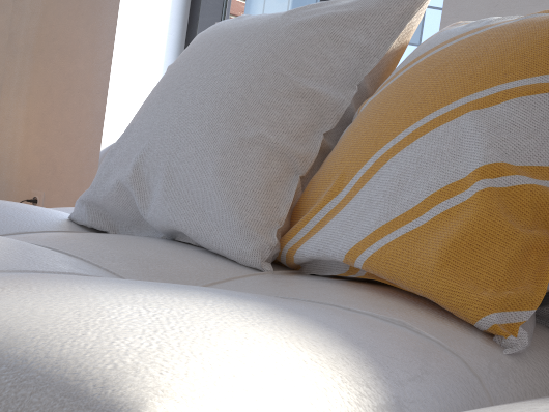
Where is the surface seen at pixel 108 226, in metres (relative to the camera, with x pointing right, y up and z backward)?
(-0.26, -0.03, -1.44)

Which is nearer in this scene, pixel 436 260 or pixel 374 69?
pixel 436 260

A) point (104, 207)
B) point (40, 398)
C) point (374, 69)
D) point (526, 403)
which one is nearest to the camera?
point (40, 398)

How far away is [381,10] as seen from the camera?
130 cm

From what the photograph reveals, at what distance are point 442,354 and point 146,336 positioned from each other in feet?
0.95

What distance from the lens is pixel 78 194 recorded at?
3.33 metres

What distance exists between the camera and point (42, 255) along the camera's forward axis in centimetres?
98

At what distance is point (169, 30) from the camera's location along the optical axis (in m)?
3.46

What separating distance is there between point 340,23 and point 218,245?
37 cm

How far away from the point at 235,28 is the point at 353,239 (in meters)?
0.51

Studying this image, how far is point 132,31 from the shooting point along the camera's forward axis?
3.32 meters

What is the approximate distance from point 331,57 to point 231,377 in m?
0.80

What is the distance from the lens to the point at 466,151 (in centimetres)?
96

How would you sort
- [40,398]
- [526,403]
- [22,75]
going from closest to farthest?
[40,398] → [526,403] → [22,75]

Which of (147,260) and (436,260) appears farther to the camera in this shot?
(147,260)

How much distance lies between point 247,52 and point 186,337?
30.8 inches

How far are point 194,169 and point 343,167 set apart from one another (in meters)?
0.23

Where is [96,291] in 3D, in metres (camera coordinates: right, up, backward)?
(-0.14, -0.07, -0.71)

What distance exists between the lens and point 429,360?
28.8 inches

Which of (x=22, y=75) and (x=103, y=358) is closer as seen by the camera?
(x=103, y=358)

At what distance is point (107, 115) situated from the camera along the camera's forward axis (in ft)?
10.8

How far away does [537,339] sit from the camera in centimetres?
91

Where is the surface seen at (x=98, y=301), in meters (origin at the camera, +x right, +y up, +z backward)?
(-0.13, -0.07, -0.67)
